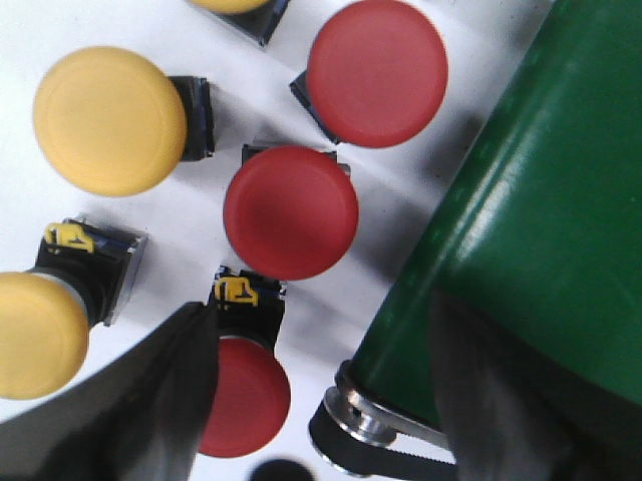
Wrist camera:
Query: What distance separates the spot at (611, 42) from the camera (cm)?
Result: 13.8 centimeters
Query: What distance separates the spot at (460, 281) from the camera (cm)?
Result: 15.0 centimeters
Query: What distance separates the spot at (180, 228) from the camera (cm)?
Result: 21.2 centimeters
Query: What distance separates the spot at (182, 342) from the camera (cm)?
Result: 9.6 centimeters
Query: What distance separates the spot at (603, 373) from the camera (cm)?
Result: 16.1 centimeters
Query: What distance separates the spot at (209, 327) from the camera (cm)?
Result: 11.2 centimeters
